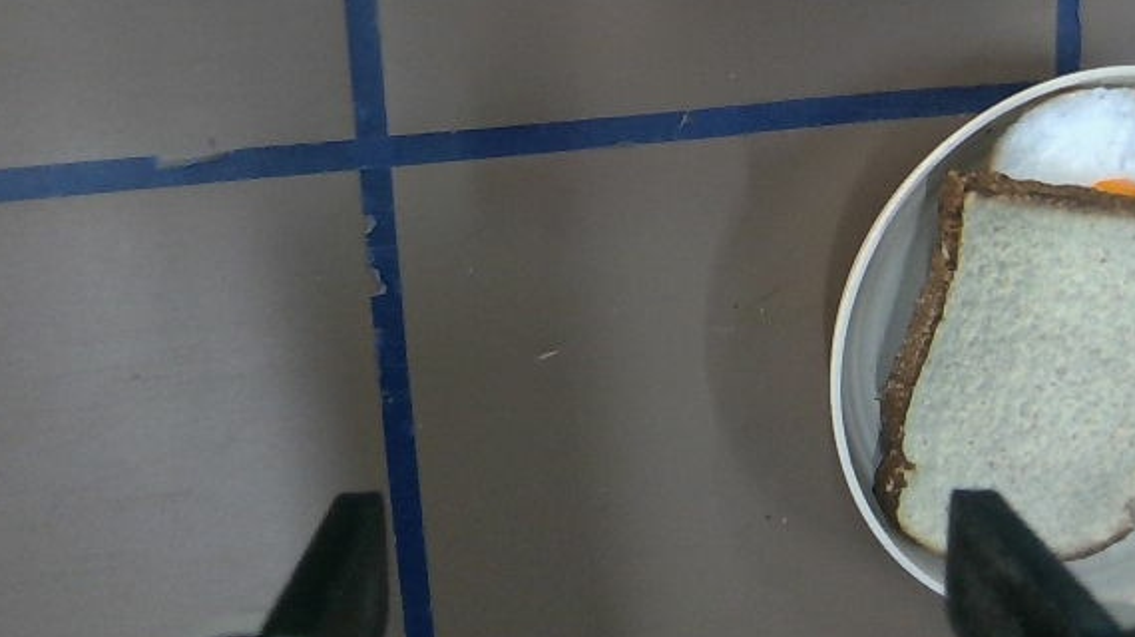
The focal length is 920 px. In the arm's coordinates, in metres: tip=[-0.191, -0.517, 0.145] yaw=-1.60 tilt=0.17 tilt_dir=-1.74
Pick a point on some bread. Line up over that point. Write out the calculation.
Bread: at (1052, 381)
Spot straight below the gripper: (550, 296)
Gap right in the picture ≈ 0.160 m
Gap up in the picture ≈ -0.030 m
Picture right, in the arm's axes = (cos(yaw), sin(yaw)) = (cos(-1.60), sin(-1.60)) = (-0.029, -1.000)
Picture up, in the arm's axes = (-sin(yaw), cos(yaw)) = (1.000, -0.029)
Move = gap right * picture right + gap up * picture up = 0.160 * (-0.029, -1.000) + (-0.030) * (1.000, -0.029) = (-0.035, -0.159) m
Target = tip + move = (-0.191, -0.517) + (-0.035, -0.159) = (-0.226, -0.676) m
Length of the move = sqrt((-0.035)^2 + (-0.159)^2) = 0.163 m
Already lined up (within 0.02 m)? 0.163 >= 0.02, so no
